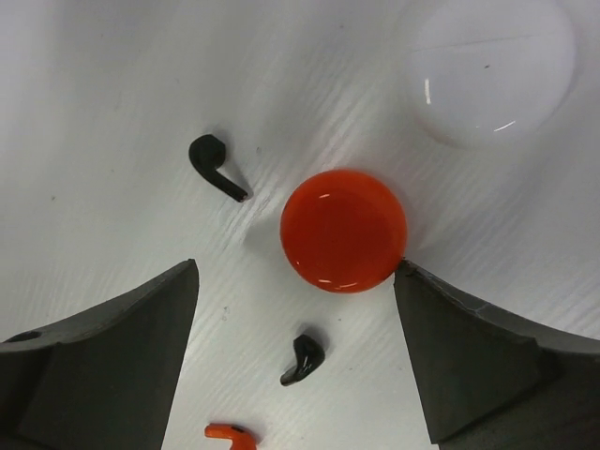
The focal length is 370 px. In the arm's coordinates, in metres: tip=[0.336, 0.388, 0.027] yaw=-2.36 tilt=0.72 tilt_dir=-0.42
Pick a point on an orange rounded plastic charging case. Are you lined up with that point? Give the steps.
Orange rounded plastic charging case: pixel (342, 232)
Spot straight below the gripper: (295, 267)
Error right in the picture ~ 0.020 m
Error up in the picture ~ 0.017 m
Picture right, in the arm's axes = (cos(yaw), sin(yaw)) = (cos(-2.36), sin(-2.36)) = (-0.710, -0.704)
Picture up, in the arm's axes = (-sin(yaw), cos(yaw)) = (0.704, -0.710)
Move = error right * picture right + error up * picture up = 0.020 * (-0.710, -0.704) + 0.017 * (0.704, -0.710) = (-0.002, -0.026) m
Target = tip + move = (0.336, 0.388) + (-0.002, -0.026) = (0.334, 0.362) m
Length of the move = sqrt((-0.002)**2 + (-0.026)**2) = 0.026 m
Lined up (within 0.02 m)? 0.026 >= 0.02, so no
